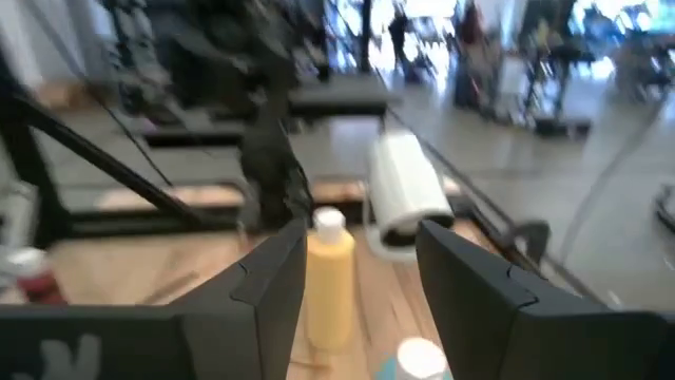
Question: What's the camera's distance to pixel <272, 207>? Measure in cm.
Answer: around 58.7 centimeters

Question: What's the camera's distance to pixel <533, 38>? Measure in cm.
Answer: around 400.9 centimeters

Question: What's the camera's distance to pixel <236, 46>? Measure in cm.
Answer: around 29.3 centimeters

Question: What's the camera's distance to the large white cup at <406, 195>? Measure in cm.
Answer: around 45.5 centimeters

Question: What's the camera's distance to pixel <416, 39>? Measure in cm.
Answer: around 443.4 centimeters

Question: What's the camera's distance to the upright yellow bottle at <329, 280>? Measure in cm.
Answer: around 33.8 centimeters

